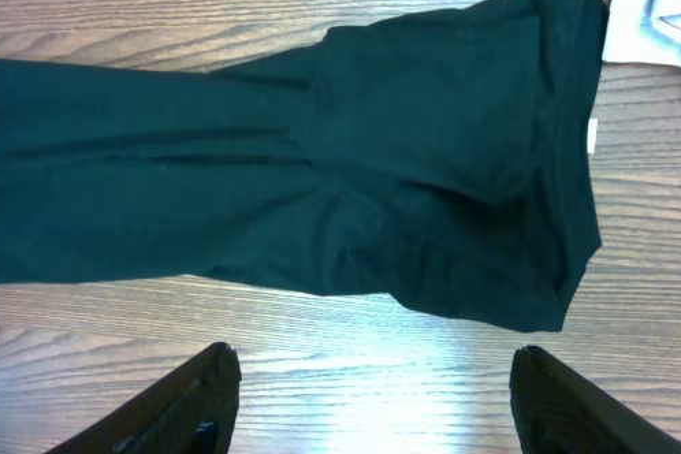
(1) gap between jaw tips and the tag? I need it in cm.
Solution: 30.6 cm.
